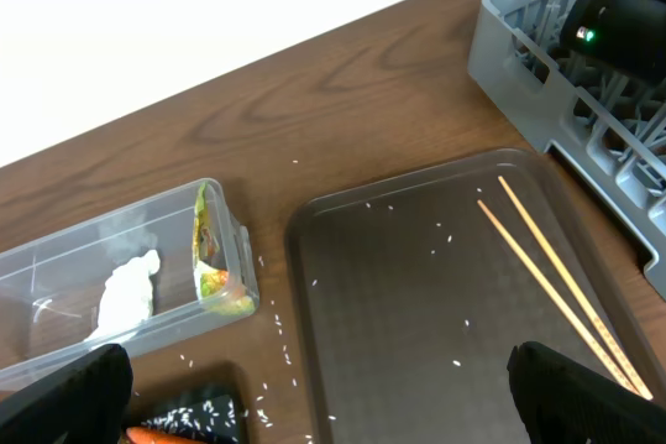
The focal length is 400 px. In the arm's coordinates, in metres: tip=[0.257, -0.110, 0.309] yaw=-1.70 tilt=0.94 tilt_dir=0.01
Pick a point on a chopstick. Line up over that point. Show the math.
Chopstick: at (564, 272)
Where the gripper would land: (383, 410)
Error right in the image ≈ 0.181 m
Error up in the image ≈ 0.120 m
Image right, in the arm's axes = (cos(yaw), sin(yaw)) = (cos(-1.70), sin(-1.70)) = (-0.129, -0.992)
Image up, in the arm's axes = (-sin(yaw), cos(yaw)) = (0.992, -0.129)
Move = error right × image right + error up × image up = 0.181 × (-0.129, -0.992) + 0.120 × (0.992, -0.129) = (0.096, -0.195) m
New position = tip + move = (0.257, -0.110) + (0.096, -0.195) = (0.353, -0.305) m
Distance to move = √(0.096² + (-0.195)²) = 0.217 m
Already lined up (within 0.02 m)? 0.217 ≥ 0.02, so no
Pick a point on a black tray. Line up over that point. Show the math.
Black tray: at (391, 301)
Where the gripper would land: (383, 410)
Error right in the image ≈ 0.014 m
Error up in the image ≈ 0.102 m
Image right, in the arm's axes = (cos(yaw), sin(yaw)) = (cos(-1.70), sin(-1.70)) = (-0.129, -0.992)
Image up, in the arm's axes = (-sin(yaw), cos(yaw)) = (0.992, -0.129)
Move = error right × image right + error up × image up = 0.014 × (-0.129, -0.992) + 0.102 × (0.992, -0.129) = (0.099, -0.027) m
New position = tip + move = (0.257, -0.110) + (0.099, -0.027) = (0.356, -0.137) m
Distance to move = √(0.099² + (-0.027)²) = 0.103 m
Already lined up (within 0.02 m)? 0.103 ≥ 0.02, so no
